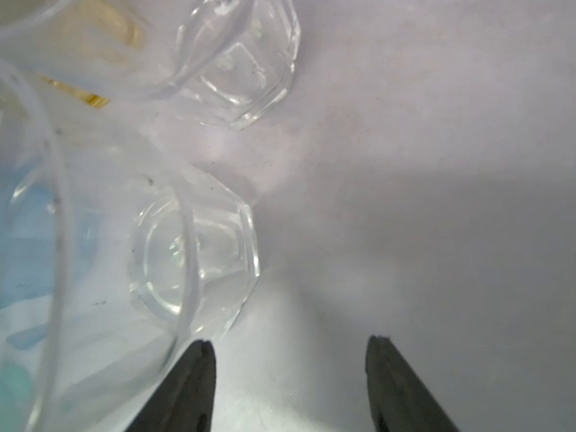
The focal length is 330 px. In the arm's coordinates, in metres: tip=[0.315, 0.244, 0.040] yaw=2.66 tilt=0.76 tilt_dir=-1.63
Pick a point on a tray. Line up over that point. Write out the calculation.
Tray: at (497, 176)
Going straight down, the gripper lands at: (311, 331)
Gap right in the image ≈ 0.065 m
Gap up in the image ≈ 0.050 m
Image right, in the arm's axes = (cos(yaw), sin(yaw)) = (cos(2.66), sin(2.66)) = (-0.886, 0.463)
Image up, in the arm's axes = (-sin(yaw), cos(yaw)) = (-0.463, -0.886)
Move = gap right * image right + gap up * image up = 0.065 * (-0.886, 0.463) + 0.050 * (-0.463, -0.886) = (-0.081, -0.014) m
New position = tip + move = (0.315, 0.244) + (-0.081, -0.014) = (0.234, 0.230) m
Length of the move = sqrt((-0.081)^2 + (-0.014)^2) = 0.082 m
Lined up before moving (within 0.02 m)? 0.082 >= 0.02, so no
